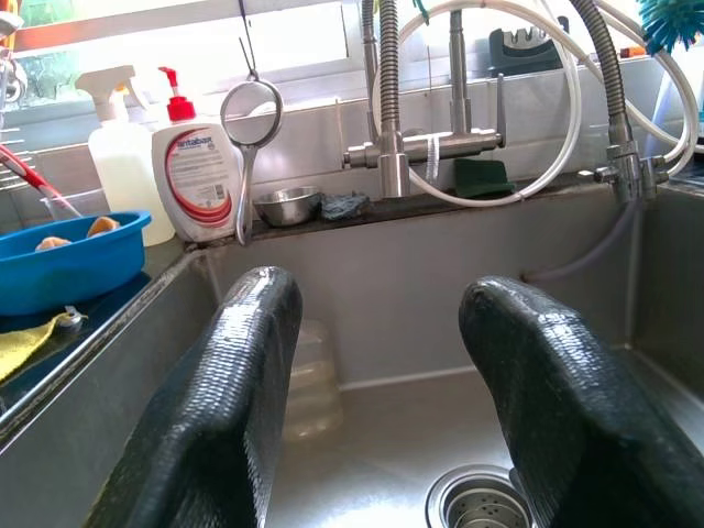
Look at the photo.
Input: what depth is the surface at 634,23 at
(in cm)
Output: 38.8
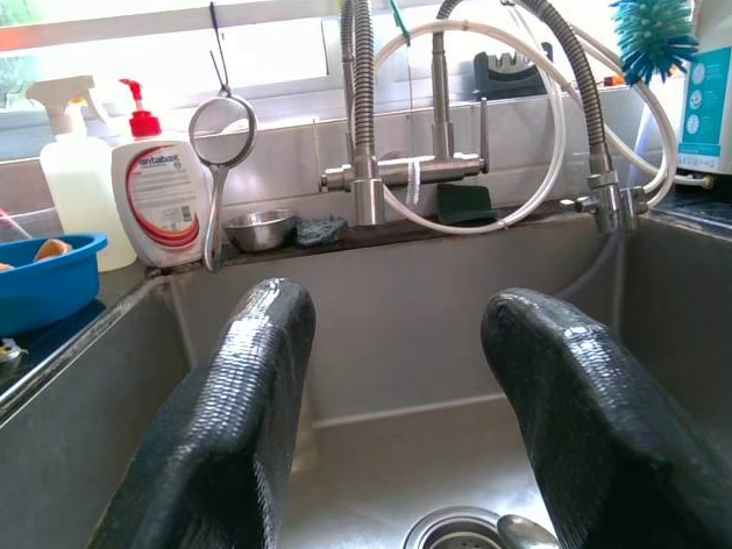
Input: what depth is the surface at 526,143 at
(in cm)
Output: 54.6
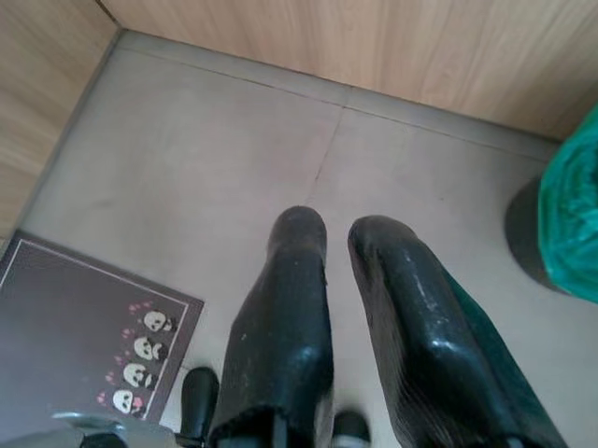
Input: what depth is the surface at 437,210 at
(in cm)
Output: 71.7
